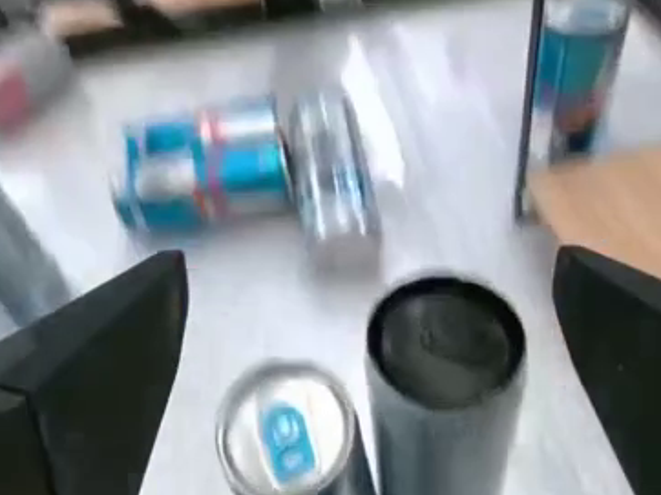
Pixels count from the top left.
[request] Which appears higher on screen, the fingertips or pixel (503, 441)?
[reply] the fingertips
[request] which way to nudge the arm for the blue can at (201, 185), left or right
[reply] left
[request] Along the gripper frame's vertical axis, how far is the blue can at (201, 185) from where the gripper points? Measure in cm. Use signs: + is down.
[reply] +10.0
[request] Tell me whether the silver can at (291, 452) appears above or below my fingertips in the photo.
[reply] below
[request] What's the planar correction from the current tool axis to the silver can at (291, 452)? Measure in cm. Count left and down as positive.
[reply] [+1.9, +10.7]
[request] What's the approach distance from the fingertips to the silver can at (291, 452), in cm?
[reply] 6.8
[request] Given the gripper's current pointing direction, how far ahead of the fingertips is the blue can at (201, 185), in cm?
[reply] 32.4
